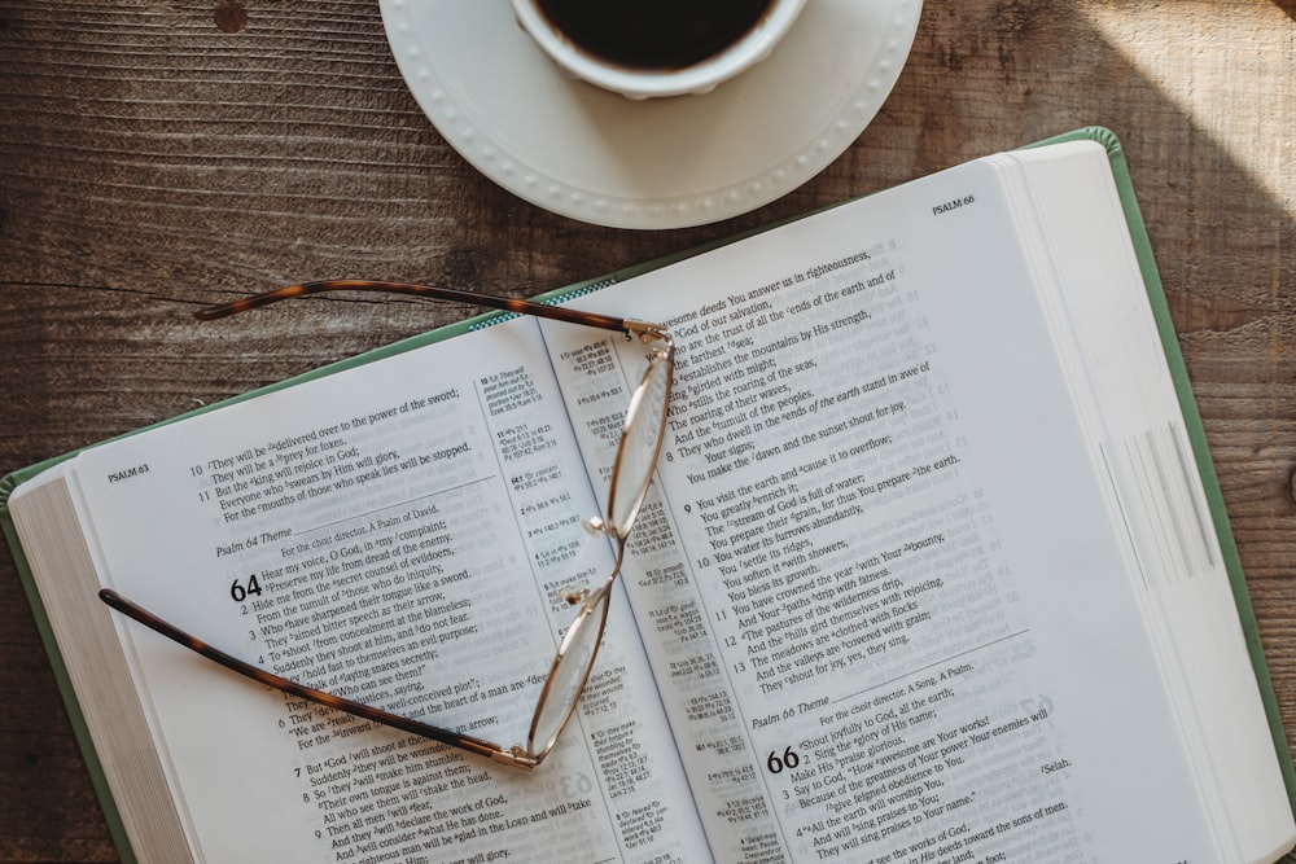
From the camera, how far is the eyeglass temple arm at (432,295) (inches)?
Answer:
17.1
